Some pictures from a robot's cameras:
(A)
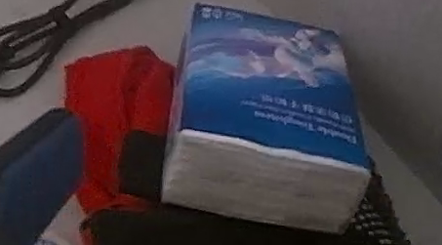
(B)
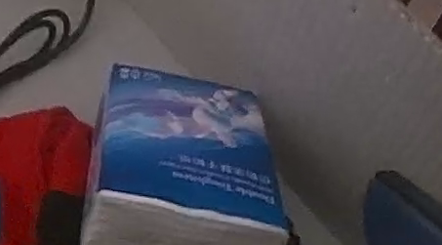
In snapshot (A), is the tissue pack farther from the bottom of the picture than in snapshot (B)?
yes
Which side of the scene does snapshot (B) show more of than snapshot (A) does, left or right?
right
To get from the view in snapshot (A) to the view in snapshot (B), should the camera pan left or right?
right
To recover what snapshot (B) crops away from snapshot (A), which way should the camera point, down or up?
down
